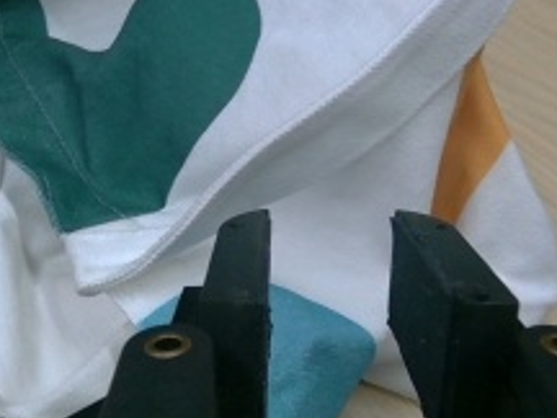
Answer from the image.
Can you measure pixel 52,192 to pixel 109,238? (Unit: metres) Digits only.

0.031

Can you tell if pixel 112,50 is closer to the camera than pixel 194,378? (yes/no)

no

what is distance of pixel 233,298 to the camera
(Unit: metres) Digits only.

0.077

Depth of pixel 109,238 from the viewer? (Unit: metres) Digits only.

0.187

Pixel 94,114 is how far from the camera? (Unit: metres) Digits only.

0.225

How far from the camera would you say pixel 220,112 is? (Unit: metres) Digits only.

0.194

Distance, pixel 233,298 to pixel 194,378? (Unit: metres) Digits only.

0.015

Compute the norm of the vector from pixel 112,50 to pixel 220,112. (Unit: metres) Digits only.

0.061

